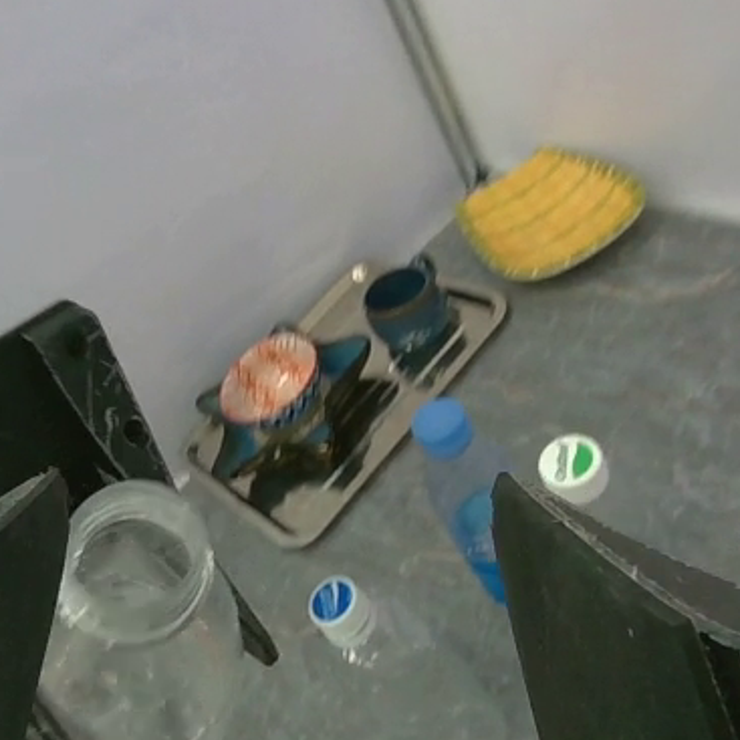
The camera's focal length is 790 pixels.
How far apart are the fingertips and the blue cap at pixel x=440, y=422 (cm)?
32.6
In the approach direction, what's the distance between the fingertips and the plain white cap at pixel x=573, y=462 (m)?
0.142
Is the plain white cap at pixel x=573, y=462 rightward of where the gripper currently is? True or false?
True.
